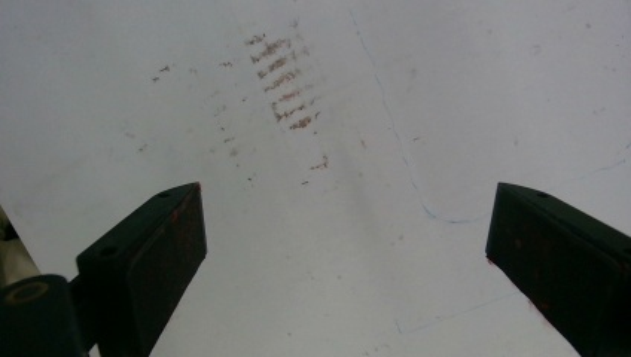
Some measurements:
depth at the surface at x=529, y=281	8.1 centimeters
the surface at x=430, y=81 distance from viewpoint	22.3 centimeters
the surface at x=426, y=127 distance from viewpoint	22.8 centimeters
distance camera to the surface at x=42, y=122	23.5 centimeters
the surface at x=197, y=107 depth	23.0 centimeters
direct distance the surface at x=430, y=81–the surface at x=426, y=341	20.0 centimeters
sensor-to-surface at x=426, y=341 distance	25.6 centimeters
